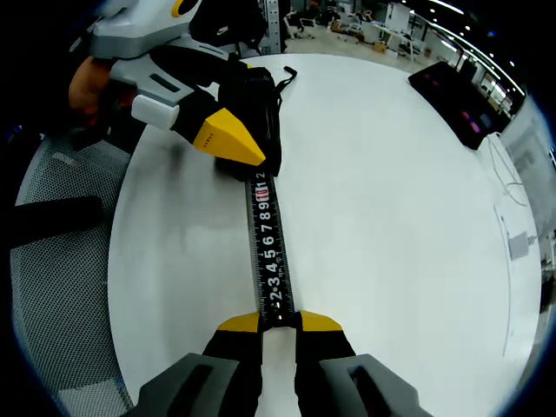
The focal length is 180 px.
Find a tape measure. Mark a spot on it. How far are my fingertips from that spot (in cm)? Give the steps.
Where the fingertips would meet: pixel (285, 306), depth: about 12.5 cm
Tape measure: pixel (273, 286), depth: about 11.3 cm
Ahead = object depth - fingertip depth = 11.3 - 12.5 = -1.2 cm
Right of the fingertips: about -0.8 cm
Down from the fingertips: about -2.1 cm
Total distance = sqrt(ahead^2 + right^2 + down^2) = sqrt((-1.2)^2 + (-0.8)^2 + (-2.1)^2) = 2.5 cm
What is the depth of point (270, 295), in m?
0.110
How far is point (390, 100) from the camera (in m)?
0.219
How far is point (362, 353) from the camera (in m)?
0.109
